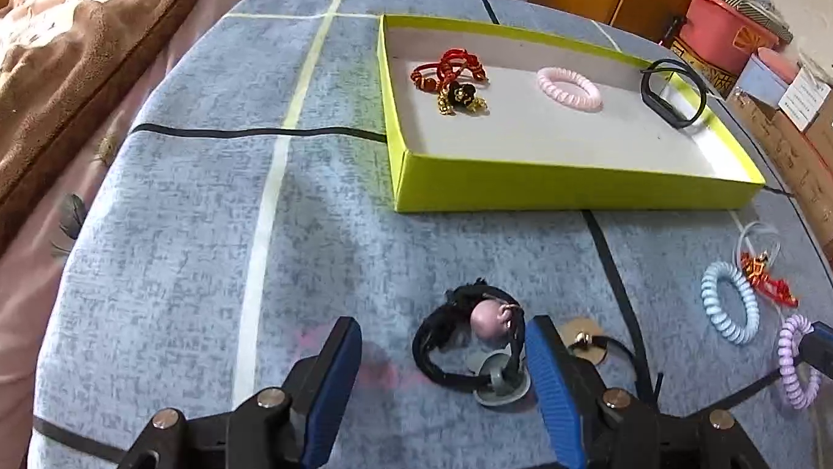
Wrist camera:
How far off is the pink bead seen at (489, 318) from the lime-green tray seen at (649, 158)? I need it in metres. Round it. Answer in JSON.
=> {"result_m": 0.19}
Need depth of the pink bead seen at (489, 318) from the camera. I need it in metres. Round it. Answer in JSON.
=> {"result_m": 0.13}
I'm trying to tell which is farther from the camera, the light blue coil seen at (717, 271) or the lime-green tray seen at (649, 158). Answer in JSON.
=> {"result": "lime-green tray"}
